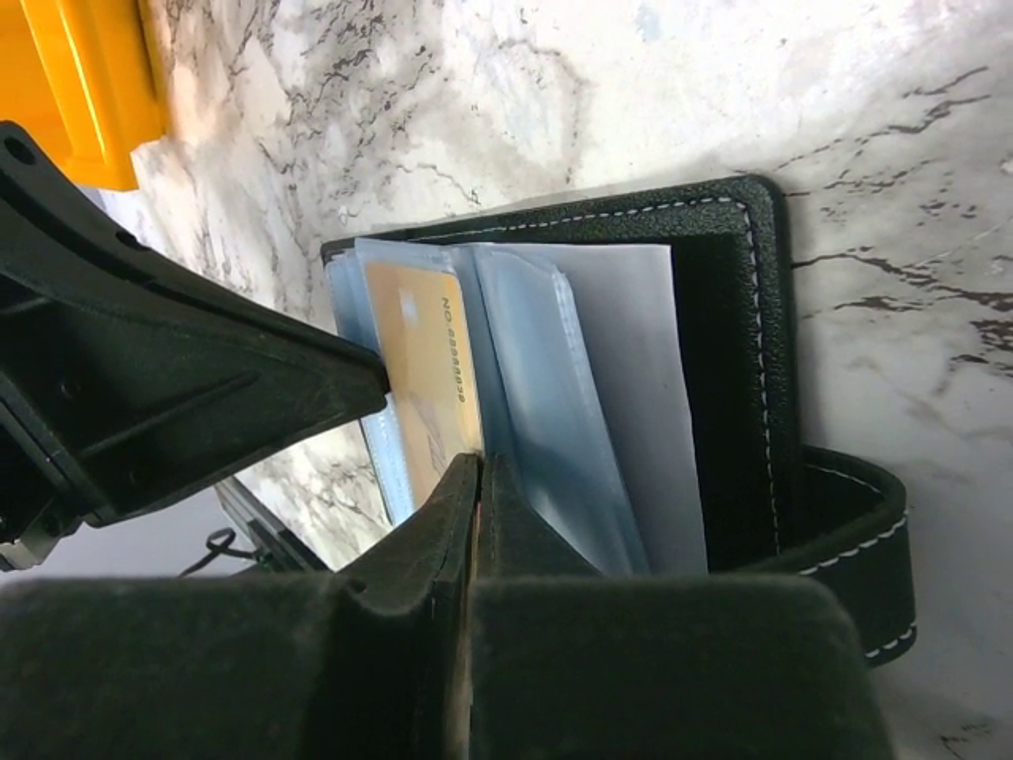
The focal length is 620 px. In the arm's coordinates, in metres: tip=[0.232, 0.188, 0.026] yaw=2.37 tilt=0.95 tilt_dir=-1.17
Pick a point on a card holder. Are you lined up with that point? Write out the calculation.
Card holder: at (789, 507)
Going straight down, the gripper lands at: (529, 443)
Error right in the image ≈ 0.067 m
Error up in the image ≈ 0.029 m (as if seen from straight overhead; perspective puts the point's pixel below the landing spot)
Image right, in the arm's axes = (cos(yaw), sin(yaw)) = (cos(2.37), sin(2.37)) = (-0.717, 0.697)
Image up, in the arm's axes = (-sin(yaw), cos(yaw)) = (-0.697, -0.717)
Move = error right × image right + error up × image up = 0.067 × (-0.717, 0.697) + 0.029 × (-0.697, -0.717) = (-0.068, 0.026) m
New position = tip + move = (0.232, 0.188) + (-0.068, 0.026) = (0.164, 0.214) m
Length of the move = √((-0.068)² + 0.026²) = 0.073 m
Lined up (within 0.02 m)? 0.073 ≥ 0.02, so no
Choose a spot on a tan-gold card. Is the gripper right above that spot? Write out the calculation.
Tan-gold card: at (417, 301)
Going straight down, the gripper lands at: (529, 443)
Error right in the image ≈ -0.026 m
Error up in the image ≈ 0.033 m
Image right, in the arm's axes = (cos(yaw), sin(yaw)) = (cos(2.37), sin(2.37)) = (-0.717, 0.697)
Image up, in the arm's axes = (-sin(yaw), cos(yaw)) = (-0.697, -0.717)
Move = error right × image right + error up × image up = -0.026 × (-0.717, 0.697) + 0.033 × (-0.697, -0.717) = (-0.004, -0.042) m
New position = tip + move = (0.232, 0.188) + (-0.004, -0.042) = (0.228, 0.146) m
Length of the move = √((-0.004)² + (-0.042)²) = 0.042 m
Lined up (within 0.02 m)? 0.042 ≥ 0.02, so no
